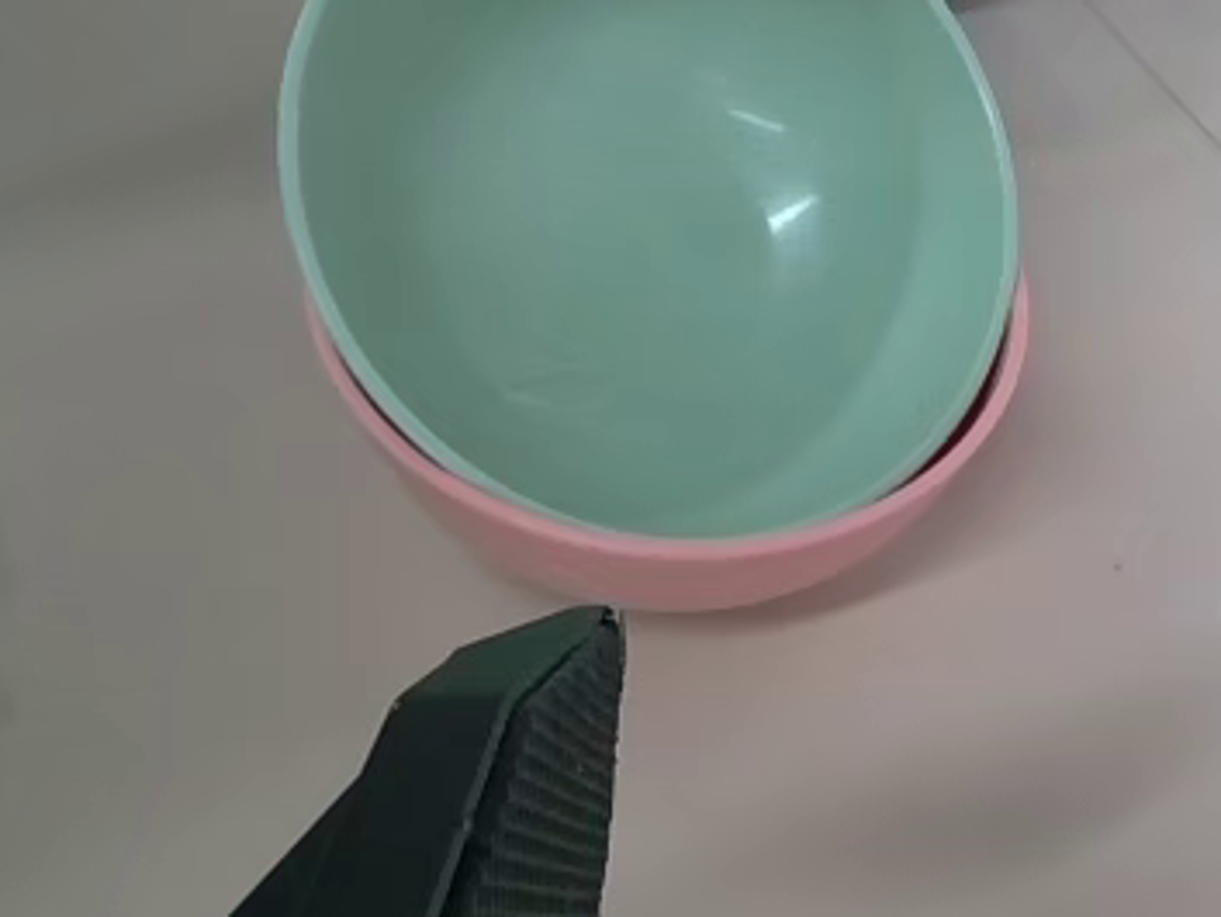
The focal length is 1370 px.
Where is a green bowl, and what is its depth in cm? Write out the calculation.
Pixel: (648, 171)
Opposite edges: (285, 179), (1011, 179)
Size in the image = 1011 - 285 = 726 px
Physical size ~ 13.3 cm
Distance = focal length * physical size / size in the image = 1370 * 13.3 / 726 = 25.1 cm
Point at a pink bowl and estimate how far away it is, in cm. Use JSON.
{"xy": [665, 576], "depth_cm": 23.0}
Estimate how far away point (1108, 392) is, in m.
0.324
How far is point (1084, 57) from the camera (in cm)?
39.6
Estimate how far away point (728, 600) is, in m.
0.245
